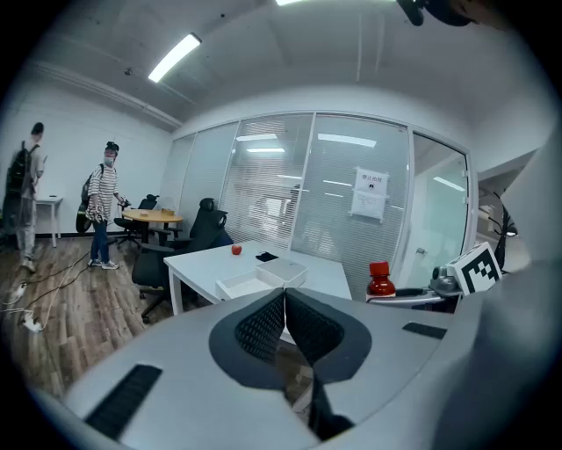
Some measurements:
Input: In this photo, does the box at (255, 282) lie less than 1 m from the point the shot was taken from? True or false?
Output: true
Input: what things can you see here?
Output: there are two people, some office chairs, a white table with a small red object and a white tray on it, a round wooden table, glass partitions and a black gripper.
Input: Looking at this photo, what's the depth of the spot at pixel (352, 209), in m? Number only.
Output: 1.19
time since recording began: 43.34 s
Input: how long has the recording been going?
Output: 43.34 seconds
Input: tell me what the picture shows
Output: a wide fisheye view past a gripper's black fingers into an office room, with a white table in front and two people standing off to the left.
Input: Quick check: how far is the spot at pixel (282, 213) from the box at (255, 282), in m? Number only.
Output: 0.91
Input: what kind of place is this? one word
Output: office
Input: What is the depth value of the spot at pixel (282, 213), in m? Number only.
Output: 1.41
